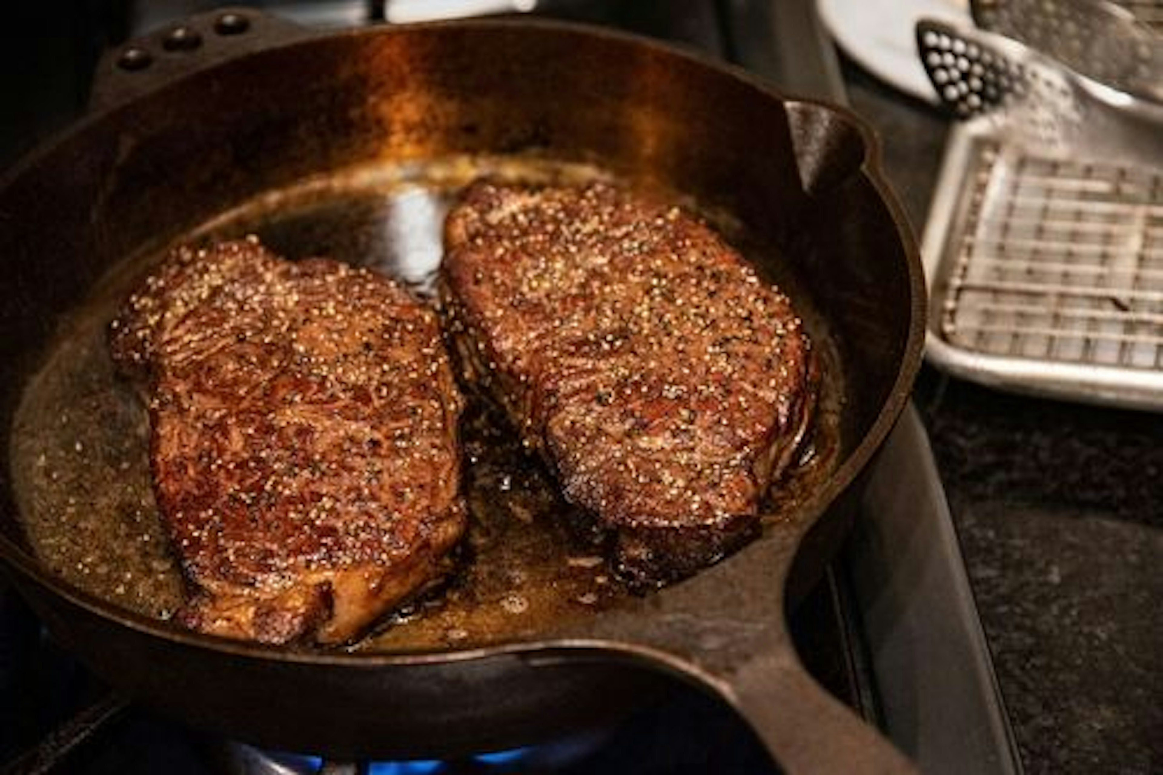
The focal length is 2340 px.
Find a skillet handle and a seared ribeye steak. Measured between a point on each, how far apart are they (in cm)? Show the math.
Skillet handle: pixel (184, 52), depth ≈ 82.5 cm
Seared ribeye steak: pixel (294, 439), depth ≈ 72.0 cm
Difference across the image ≈ 14.3 cm
Depth difference = 82.5 − 72.0 = 10.5 cm
Distance = √(difference across the image² + depth difference²) = √(14.3² + 10.5²) = 17.7 cm
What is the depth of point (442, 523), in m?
0.70
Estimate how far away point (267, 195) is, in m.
0.86
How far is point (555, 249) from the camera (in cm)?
78.8
